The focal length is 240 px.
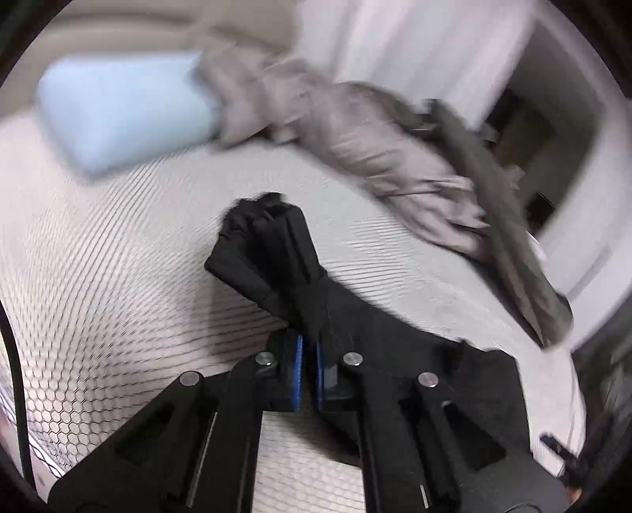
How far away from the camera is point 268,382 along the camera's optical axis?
0.242 ft

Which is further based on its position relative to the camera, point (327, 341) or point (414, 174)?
point (414, 174)

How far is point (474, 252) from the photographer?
24.90 inches

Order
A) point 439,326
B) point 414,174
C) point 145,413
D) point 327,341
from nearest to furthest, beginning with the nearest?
point 145,413 < point 327,341 < point 439,326 < point 414,174

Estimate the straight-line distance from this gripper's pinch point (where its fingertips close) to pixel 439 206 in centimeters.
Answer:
61.2

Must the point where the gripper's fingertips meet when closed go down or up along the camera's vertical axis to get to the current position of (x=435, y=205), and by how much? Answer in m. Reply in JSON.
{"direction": "up", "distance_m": 0.172}

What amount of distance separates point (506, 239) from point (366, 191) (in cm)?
46.8

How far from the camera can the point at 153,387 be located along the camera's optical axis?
172 millimetres

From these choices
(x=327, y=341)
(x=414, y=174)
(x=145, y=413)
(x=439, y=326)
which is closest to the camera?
(x=145, y=413)

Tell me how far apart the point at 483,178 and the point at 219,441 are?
871 millimetres

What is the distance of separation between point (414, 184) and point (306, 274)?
22.26 inches

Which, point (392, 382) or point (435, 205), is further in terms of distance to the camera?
point (435, 205)

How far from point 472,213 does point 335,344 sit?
2.287ft

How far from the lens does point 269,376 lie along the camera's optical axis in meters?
0.08

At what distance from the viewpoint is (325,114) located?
1.914ft

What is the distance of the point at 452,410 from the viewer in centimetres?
5.3

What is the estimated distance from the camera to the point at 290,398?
0.225ft

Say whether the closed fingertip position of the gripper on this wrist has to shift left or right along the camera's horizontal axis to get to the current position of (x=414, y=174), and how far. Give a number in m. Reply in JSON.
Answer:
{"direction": "right", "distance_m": 0.273}

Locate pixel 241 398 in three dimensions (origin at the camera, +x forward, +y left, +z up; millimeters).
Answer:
(62, 20, -42)

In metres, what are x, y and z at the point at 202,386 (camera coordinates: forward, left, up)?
(0.066, 0.035, -0.042)

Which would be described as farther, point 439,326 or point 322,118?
point 322,118

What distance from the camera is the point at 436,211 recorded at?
1.989ft

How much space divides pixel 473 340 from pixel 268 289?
0.49m

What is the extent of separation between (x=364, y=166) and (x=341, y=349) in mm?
605

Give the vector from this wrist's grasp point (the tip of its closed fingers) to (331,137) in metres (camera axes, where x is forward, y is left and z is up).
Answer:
(0.467, -0.058, 0.350)

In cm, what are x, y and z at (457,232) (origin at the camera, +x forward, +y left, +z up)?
(61.9, -42.7, 6.8)

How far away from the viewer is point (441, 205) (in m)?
0.60
